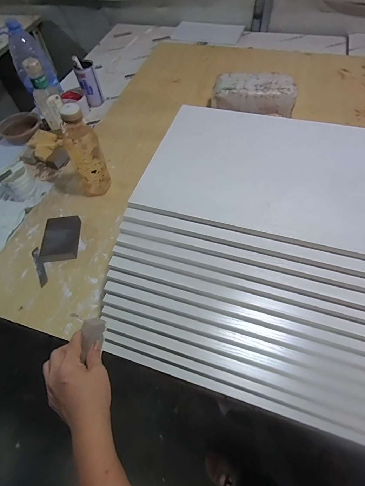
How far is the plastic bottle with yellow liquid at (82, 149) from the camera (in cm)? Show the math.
Edge pixels: (64, 104), (104, 194)
Real span ≈ 21.5 cm
Span in the image = √((104 - 64)² + (194 - 104)²) = 98 px
Focal length ≈ 260 px
Distance from the camera = focal length × real span / span in the image = 260 × 21.5 / 98 = 57.0 cm
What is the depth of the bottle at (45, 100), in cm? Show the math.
Edge pixels: (34, 57), (58, 133)
Real span ≈ 21.7 cm
Span in the image = √((58 - 34)² + (133 - 57)²) = 80 px
Distance from the camera = focal length × real span / span in the image = 260 × 21.7 / 80 = 70.5 cm
